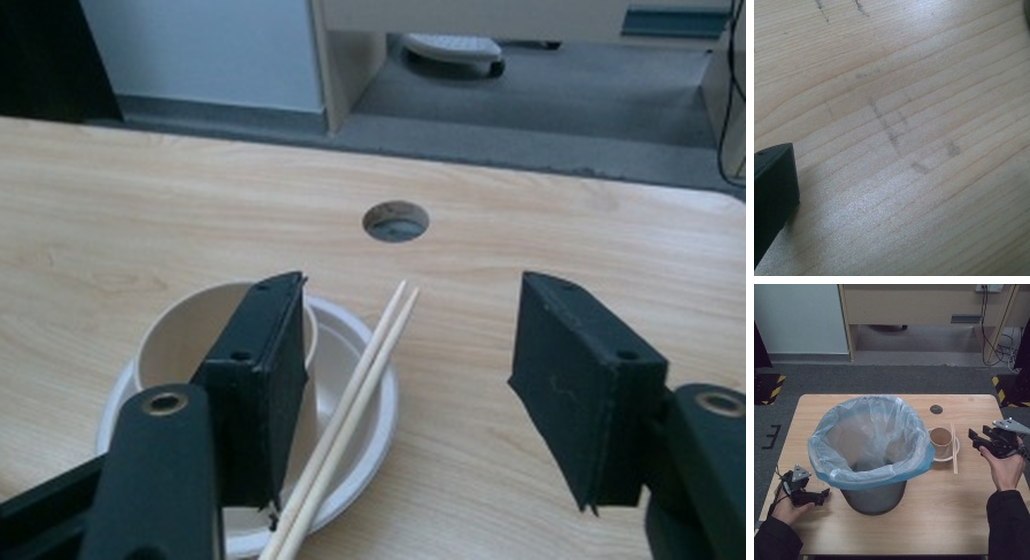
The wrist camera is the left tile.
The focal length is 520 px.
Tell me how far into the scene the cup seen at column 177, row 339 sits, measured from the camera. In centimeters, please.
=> 23.2 centimeters
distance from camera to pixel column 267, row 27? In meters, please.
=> 1.503 meters
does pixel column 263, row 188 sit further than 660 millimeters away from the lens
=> no
